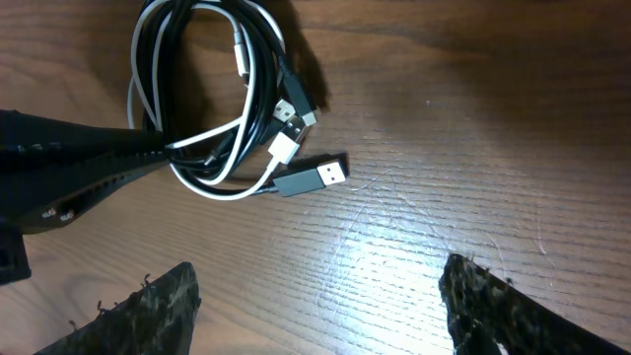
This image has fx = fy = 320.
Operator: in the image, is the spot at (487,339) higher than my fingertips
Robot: No.
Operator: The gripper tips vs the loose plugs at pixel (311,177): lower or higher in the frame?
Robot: Lower.
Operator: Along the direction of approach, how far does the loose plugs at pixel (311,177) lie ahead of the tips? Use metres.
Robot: About 0.085 metres.
